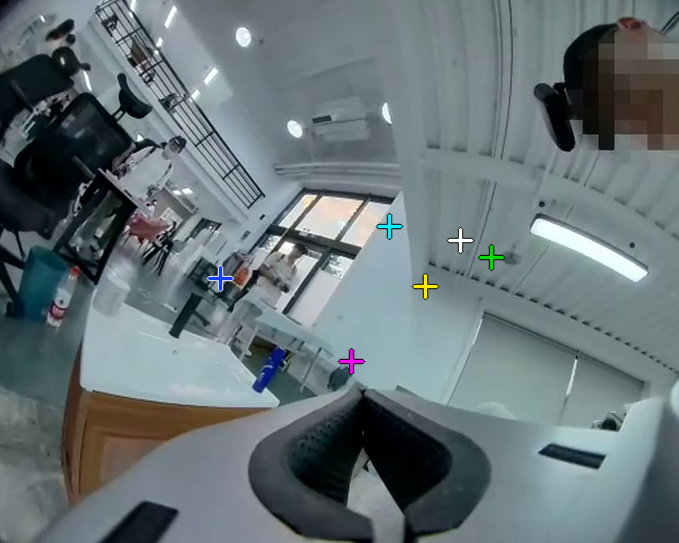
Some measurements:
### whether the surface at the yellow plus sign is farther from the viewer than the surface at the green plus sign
Yes.

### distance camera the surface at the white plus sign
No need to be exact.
2.6m.

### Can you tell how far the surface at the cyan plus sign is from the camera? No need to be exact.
4.3m.

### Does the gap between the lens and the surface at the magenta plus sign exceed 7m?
No.

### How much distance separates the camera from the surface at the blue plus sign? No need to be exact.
5.2m.

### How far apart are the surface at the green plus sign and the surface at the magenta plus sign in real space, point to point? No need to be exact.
2.8m.

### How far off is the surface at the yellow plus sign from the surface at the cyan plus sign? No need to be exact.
1.6m.

